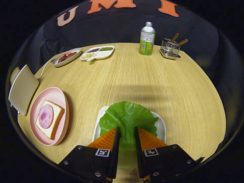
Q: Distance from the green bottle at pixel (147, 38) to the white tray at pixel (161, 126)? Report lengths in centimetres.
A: Best guess: 33.5 centimetres.
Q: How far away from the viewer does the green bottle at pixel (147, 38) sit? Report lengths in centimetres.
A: Around 25.1 centimetres.
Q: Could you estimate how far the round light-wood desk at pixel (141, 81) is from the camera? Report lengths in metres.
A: It's roughly 0.236 metres from the lens.
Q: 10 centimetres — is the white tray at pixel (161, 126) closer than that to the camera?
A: No.
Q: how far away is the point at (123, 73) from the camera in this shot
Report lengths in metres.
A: Close to 0.265 metres.
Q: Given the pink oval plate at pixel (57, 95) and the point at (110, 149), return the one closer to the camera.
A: That's the point at (110, 149).
